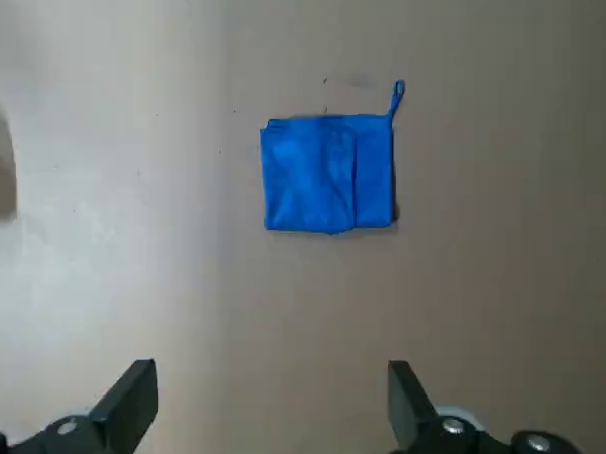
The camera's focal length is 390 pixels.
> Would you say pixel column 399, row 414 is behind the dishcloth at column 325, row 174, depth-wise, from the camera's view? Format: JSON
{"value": false}
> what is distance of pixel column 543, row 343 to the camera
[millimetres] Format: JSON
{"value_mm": 553}
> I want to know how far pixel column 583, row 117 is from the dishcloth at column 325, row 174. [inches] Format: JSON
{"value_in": 13.0}
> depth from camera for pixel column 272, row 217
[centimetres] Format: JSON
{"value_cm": 52.2}
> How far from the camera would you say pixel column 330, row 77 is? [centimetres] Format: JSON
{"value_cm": 49.4}
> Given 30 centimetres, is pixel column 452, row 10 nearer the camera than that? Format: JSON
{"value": false}
